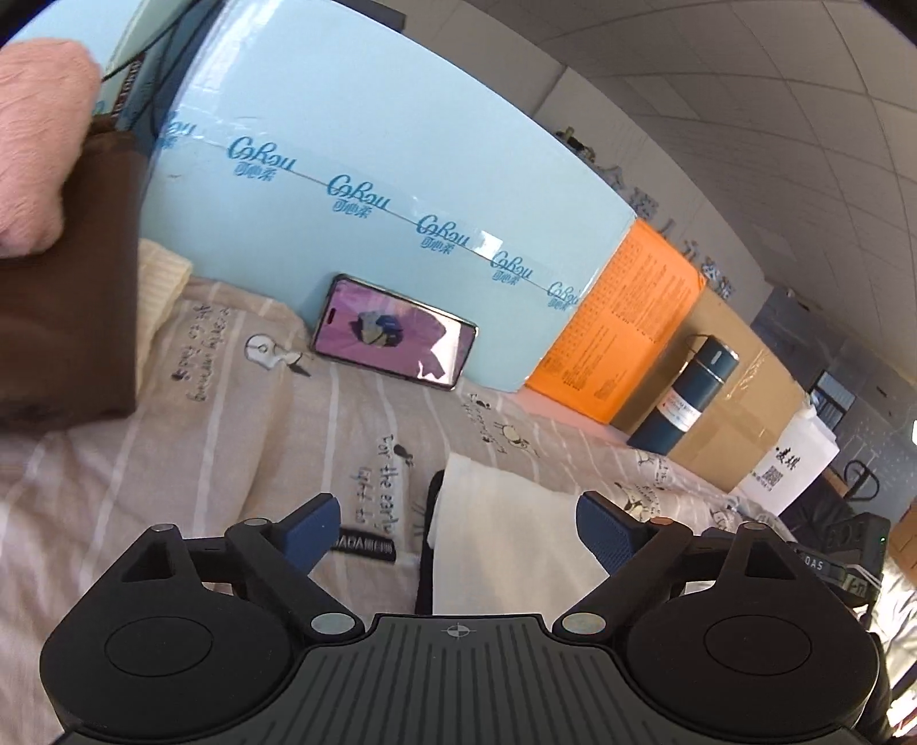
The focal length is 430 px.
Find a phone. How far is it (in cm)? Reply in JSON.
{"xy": [371, 327], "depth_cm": 37.7}
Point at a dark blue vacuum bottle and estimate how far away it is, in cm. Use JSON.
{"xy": [702, 379], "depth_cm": 56.0}
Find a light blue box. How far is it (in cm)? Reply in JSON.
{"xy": [320, 146], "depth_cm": 27.7}
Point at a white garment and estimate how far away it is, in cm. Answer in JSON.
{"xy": [501, 510], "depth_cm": 26.4}
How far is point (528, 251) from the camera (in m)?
0.417
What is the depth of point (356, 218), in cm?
32.6
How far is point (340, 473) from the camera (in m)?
0.249
